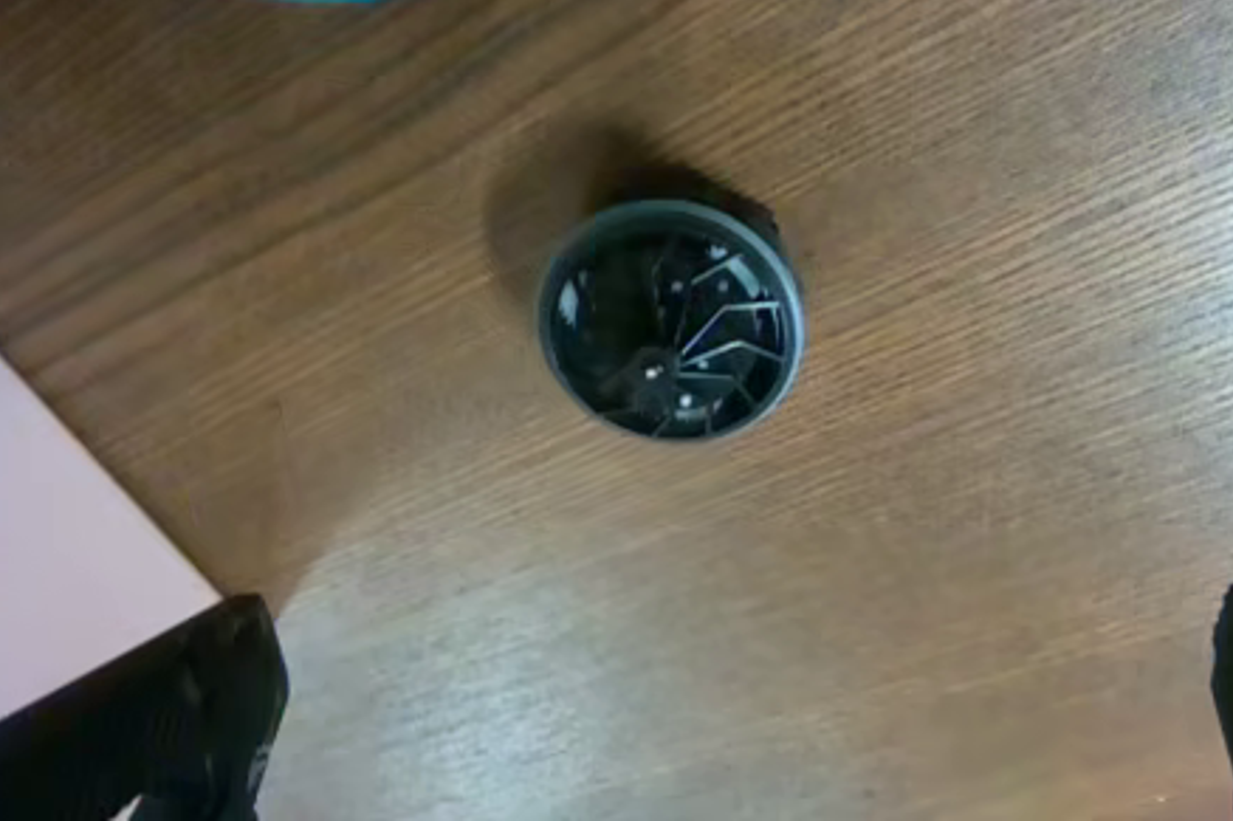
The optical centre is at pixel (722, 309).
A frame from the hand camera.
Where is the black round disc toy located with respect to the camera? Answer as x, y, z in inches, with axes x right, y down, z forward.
(-0.4, 0.1, 6.8)
